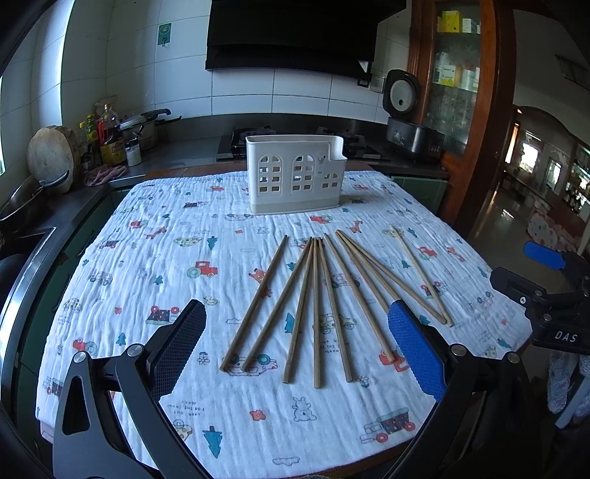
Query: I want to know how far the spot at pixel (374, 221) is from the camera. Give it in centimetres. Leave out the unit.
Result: 44.8
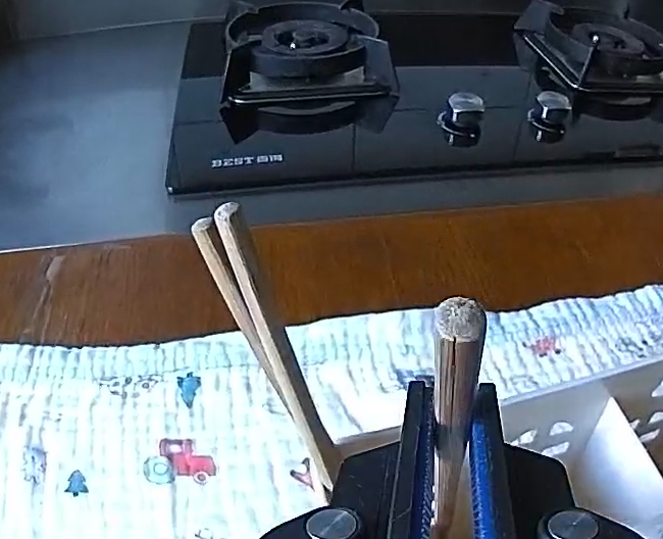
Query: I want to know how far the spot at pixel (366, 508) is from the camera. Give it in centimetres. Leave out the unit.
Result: 9.1
